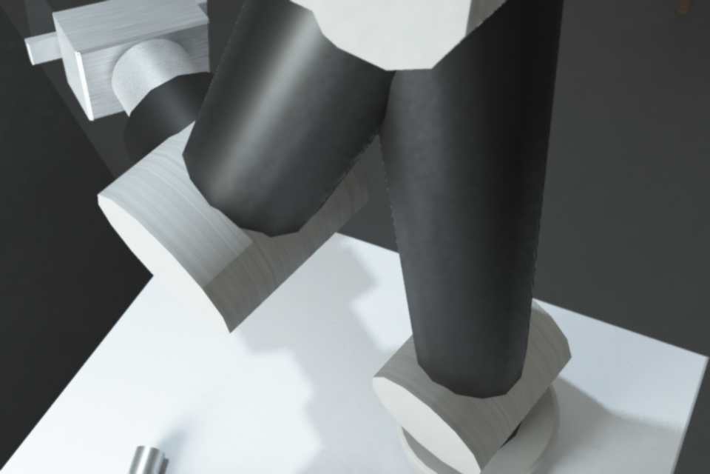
<question>I'd like the distance from the camera to the spot at column 251, row 39. Report lengths in cm. Round it. Spell it out.</question>
<answer>Twenty-eight centimetres</answer>
<question>Any idea how far the spot at column 404, row 447 is from the spot at column 657, row 33, in cm? Round it. Spell it out.</question>
<answer>One hundred eighty-seven centimetres</answer>
<question>what depth is the spot at column 404, row 447 at
Report lengths in cm. Round it. Spell it out.</question>
<answer>Sixty centimetres</answer>
<question>Quick one: depth of the spot at column 537, row 85, in cm? Round it. Spell it out.</question>
<answer>Twenty-eight centimetres</answer>
<question>Out of the spot at column 566, row 297 and the spot at column 438, row 10, which is closer in?</question>
<answer>The spot at column 438, row 10</answer>
